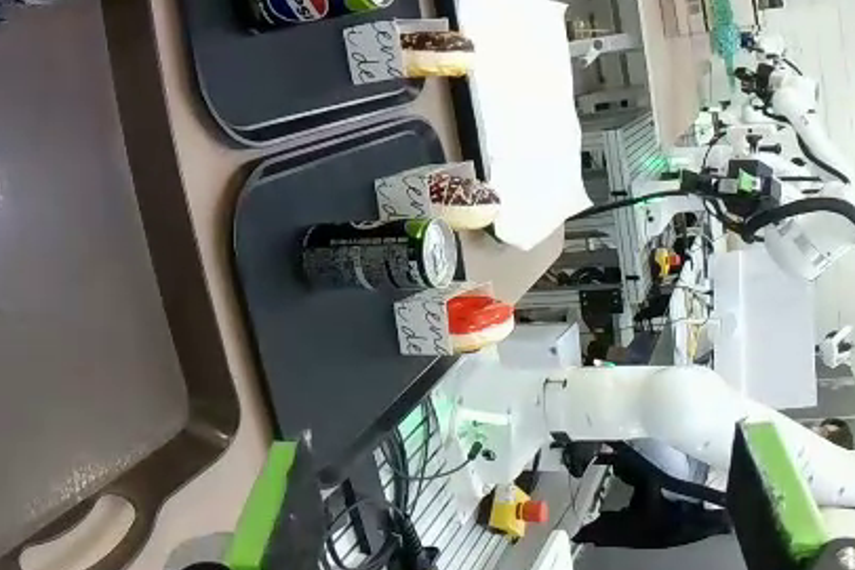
Q1. Would pulling the tray @ (28, 367) to the left bring it closer to the centre of the photo?
(A) yes
(B) no
A1. (B)

Q2. Would the tray @ (28, 367) appear on the right or left if this photo were shown mirrored?
(A) left
(B) right
A2. (B)

